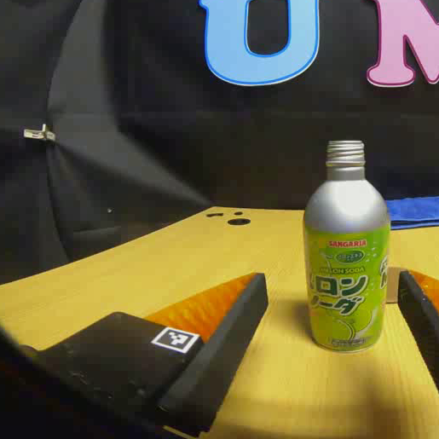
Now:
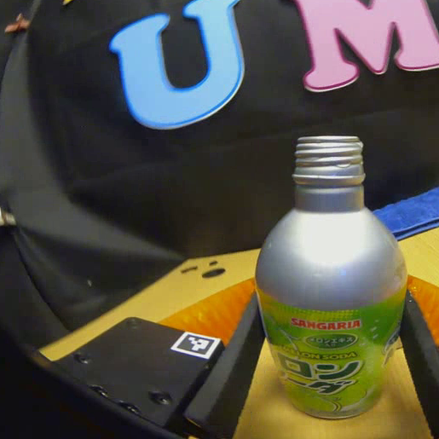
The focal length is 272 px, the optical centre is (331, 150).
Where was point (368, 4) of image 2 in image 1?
[438, 20]
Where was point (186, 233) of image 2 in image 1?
[218, 183]
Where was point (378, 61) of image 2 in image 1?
[433, 72]
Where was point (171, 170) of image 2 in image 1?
[227, 123]
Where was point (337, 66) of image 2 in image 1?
[398, 67]
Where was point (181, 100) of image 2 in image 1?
[256, 63]
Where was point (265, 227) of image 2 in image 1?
[293, 191]
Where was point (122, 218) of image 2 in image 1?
[164, 156]
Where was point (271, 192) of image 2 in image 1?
[309, 162]
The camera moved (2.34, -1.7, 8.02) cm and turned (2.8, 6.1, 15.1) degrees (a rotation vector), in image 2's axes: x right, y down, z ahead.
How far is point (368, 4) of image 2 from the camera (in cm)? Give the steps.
Match in image 1: (438, 20)
Lens distortion: too large to triangulate
Depth by eye ≈ 53.3 cm
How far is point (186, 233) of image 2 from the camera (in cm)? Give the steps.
Match in image 1: (218, 183)
Lens distortion: too large to triangulate
Depth by eye ≈ 57.2 cm
